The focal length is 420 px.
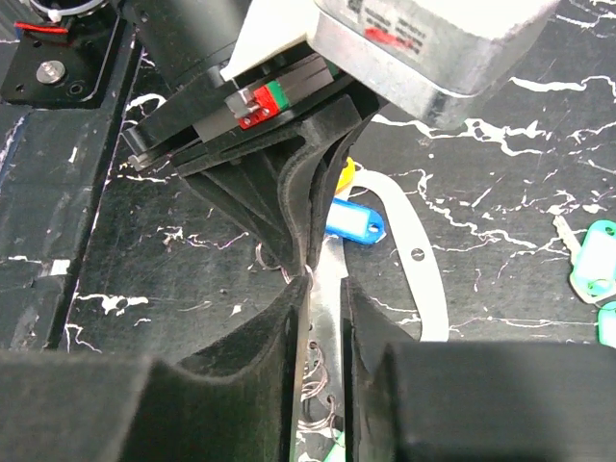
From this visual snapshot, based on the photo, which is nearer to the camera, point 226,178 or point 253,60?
point 253,60

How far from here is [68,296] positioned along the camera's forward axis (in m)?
0.255

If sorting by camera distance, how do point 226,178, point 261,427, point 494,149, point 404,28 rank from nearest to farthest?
point 261,427 < point 404,28 < point 226,178 < point 494,149

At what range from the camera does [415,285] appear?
0.232m

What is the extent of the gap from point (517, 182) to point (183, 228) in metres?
0.207

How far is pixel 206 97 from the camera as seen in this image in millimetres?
125

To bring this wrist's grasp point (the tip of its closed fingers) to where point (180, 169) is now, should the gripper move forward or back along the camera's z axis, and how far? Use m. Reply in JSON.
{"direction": "forward", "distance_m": 0.040}

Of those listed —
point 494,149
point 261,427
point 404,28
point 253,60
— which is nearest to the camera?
point 261,427

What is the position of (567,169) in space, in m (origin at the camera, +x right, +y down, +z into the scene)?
(0.162, -0.038, 0.247)

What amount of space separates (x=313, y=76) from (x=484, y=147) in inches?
7.08

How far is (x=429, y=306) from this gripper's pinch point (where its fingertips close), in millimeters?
102

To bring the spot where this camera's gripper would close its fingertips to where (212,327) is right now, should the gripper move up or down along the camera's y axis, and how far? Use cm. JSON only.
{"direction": "down", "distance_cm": 3.5}

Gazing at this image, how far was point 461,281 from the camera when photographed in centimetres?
23.0

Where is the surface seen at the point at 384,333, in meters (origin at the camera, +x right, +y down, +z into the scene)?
(0.017, 0.022, 0.089)

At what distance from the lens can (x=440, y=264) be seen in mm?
235

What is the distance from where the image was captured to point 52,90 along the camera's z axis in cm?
30.8

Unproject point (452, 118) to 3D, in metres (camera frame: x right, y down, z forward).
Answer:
(0.031, -0.024, 0.087)

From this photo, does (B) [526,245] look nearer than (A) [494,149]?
Yes

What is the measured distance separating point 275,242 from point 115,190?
5.07 inches

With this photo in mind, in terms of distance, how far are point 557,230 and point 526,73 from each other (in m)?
0.117

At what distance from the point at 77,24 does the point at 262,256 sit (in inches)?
9.34

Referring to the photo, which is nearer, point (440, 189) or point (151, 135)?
point (151, 135)

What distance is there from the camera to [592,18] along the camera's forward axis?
11.32 inches

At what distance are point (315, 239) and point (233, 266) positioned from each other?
0.215 feet

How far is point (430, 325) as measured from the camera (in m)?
0.223

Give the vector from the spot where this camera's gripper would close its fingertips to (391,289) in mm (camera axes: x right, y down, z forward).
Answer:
(42, 14, 84)

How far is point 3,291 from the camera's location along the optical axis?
10.27 inches
